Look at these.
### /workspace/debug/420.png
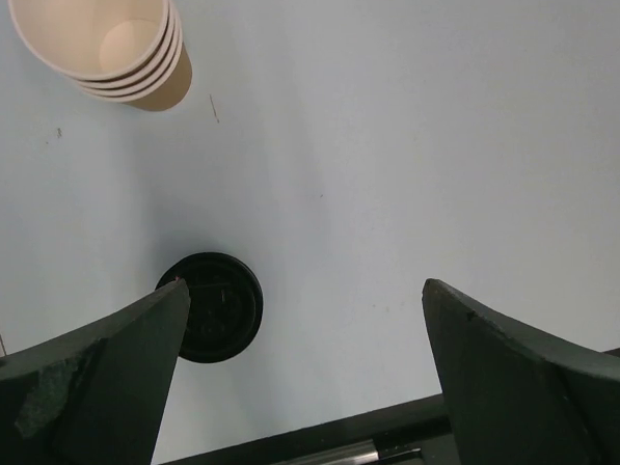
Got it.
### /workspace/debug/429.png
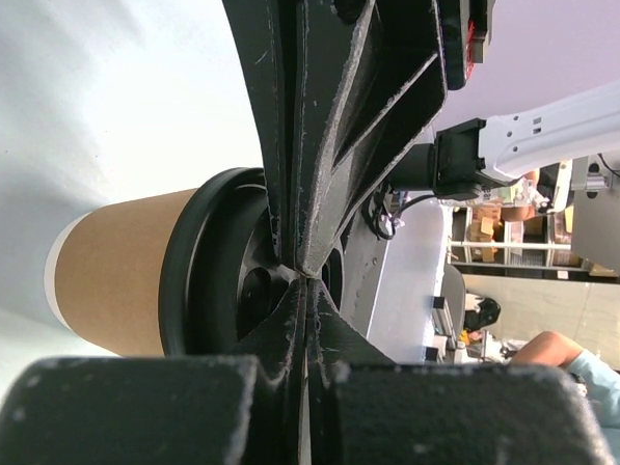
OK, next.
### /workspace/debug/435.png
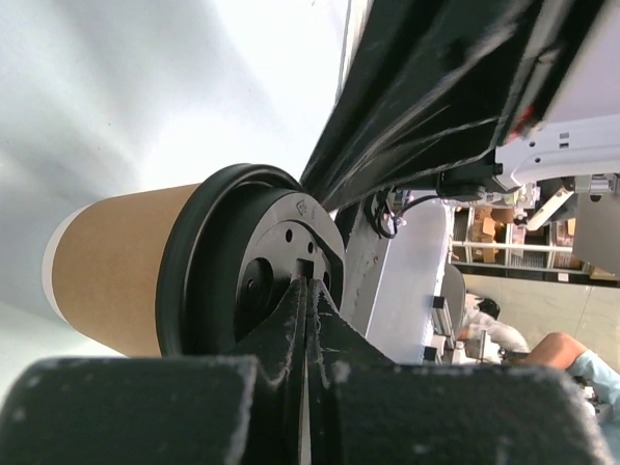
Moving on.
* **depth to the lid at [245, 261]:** 11.9 centimeters.
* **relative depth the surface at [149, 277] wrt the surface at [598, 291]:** -364.4 centimeters.
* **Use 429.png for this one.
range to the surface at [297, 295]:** 12.6 centimeters.
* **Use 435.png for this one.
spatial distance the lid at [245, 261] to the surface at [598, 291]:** 458.7 centimeters.
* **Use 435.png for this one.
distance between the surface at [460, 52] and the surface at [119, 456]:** 13.5 centimeters.
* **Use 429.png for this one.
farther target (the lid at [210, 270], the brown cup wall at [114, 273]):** The brown cup wall.
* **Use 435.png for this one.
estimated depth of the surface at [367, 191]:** 17.6 centimeters.
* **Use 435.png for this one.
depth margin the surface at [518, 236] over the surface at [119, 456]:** 393.0 centimeters.
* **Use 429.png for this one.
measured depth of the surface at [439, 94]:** 14.1 centimeters.
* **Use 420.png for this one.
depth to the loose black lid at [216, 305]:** 34.8 centimeters.
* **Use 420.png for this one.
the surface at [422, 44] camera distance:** 37.0 centimeters.
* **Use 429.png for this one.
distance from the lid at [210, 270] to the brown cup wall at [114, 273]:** 4.3 centimeters.
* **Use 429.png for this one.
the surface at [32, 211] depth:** 16.1 centimeters.
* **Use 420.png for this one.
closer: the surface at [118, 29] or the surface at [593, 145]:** The surface at [118, 29].
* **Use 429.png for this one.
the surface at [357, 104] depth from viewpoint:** 12.1 centimeters.
